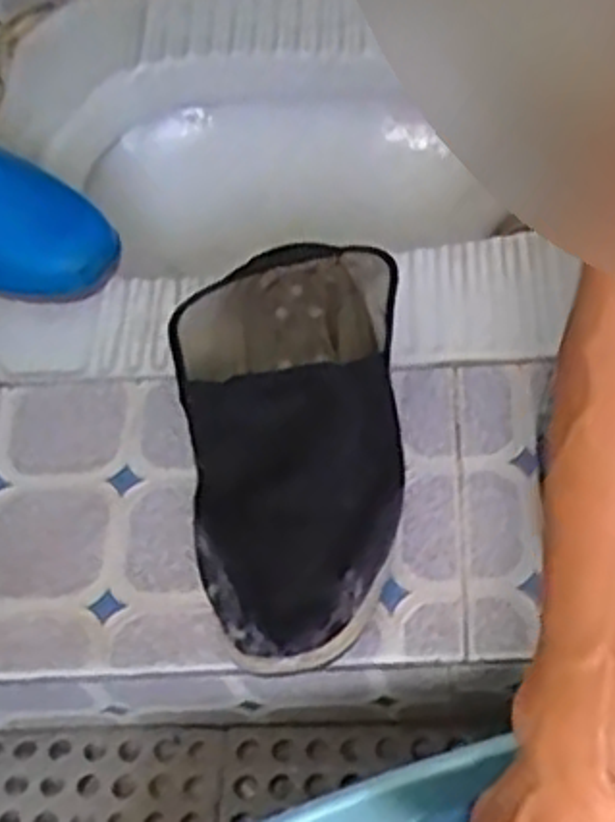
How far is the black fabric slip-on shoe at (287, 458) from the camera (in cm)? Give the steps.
Opposite edges: (281, 245), (297, 670)
Real size across the view ≈ 22.9 cm
Apparent size = √((297 - 281)² + (670 - 245)²) = 425 px
Focal length ≈ 1080 px
Distance = focal length × real size / apparent size = 1080 × 22.9 / 425 = 58.2 cm
